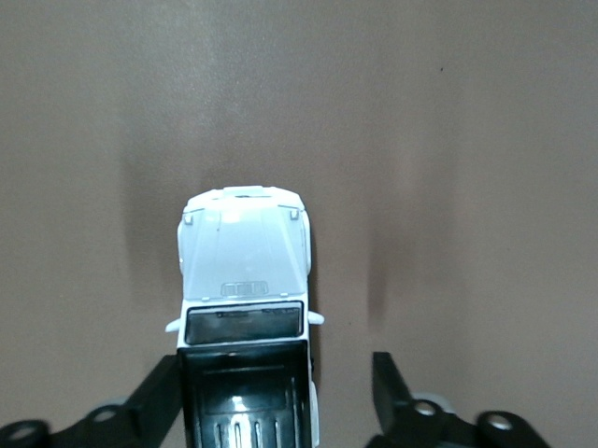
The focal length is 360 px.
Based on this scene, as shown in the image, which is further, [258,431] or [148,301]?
[148,301]

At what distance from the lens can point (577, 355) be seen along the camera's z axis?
0.598 feet

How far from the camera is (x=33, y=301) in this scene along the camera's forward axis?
0.16 m

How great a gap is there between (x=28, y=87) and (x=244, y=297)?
12.6 centimetres

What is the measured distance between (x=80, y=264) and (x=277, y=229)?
0.09 metres

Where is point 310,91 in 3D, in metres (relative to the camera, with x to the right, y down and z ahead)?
(0.004, -0.059, 0.157)

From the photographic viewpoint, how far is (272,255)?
135mm

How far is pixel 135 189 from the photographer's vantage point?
0.16 metres

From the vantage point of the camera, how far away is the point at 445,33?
158 mm

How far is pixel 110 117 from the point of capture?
0.501 feet

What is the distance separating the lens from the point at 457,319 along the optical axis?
6.91 inches

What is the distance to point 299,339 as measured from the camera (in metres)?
0.12

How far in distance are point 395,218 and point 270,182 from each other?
2.35 inches

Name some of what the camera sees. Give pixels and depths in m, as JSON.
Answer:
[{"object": "jeep", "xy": [245, 309], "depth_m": 0.131}]

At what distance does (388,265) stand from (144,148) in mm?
121

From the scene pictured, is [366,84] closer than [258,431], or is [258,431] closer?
[258,431]

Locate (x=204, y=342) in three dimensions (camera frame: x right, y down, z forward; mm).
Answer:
(-33, 38, 121)
